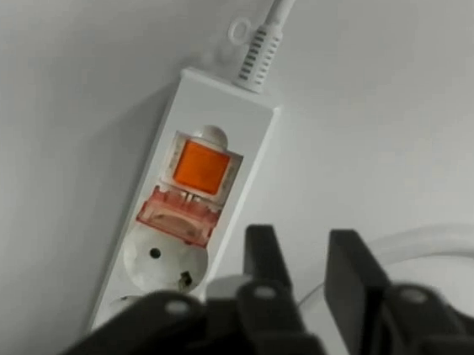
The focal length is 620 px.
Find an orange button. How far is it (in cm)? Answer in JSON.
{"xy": [202, 163], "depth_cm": 29.2}
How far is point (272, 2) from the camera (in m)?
0.296
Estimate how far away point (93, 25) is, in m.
0.312
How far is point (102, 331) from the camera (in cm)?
11.3
